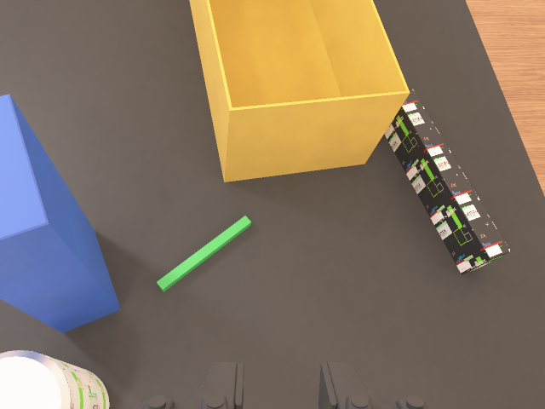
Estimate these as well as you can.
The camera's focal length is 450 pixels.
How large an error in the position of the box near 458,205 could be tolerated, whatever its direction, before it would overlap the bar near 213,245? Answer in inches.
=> 7.1 inches
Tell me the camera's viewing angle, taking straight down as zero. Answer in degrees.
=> 26 degrees
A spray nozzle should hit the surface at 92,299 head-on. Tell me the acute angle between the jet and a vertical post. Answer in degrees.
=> 90 degrees
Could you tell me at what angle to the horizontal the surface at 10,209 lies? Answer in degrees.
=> 0 degrees
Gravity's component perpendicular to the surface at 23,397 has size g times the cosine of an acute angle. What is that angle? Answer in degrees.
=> 0 degrees
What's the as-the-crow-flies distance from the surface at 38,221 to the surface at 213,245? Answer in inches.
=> 8.5 inches
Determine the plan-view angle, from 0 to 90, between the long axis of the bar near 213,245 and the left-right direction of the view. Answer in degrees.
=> 42 degrees
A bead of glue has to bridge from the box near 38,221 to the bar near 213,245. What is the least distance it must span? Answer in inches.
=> 1.4 inches
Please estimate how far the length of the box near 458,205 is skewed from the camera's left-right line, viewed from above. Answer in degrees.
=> 69 degrees
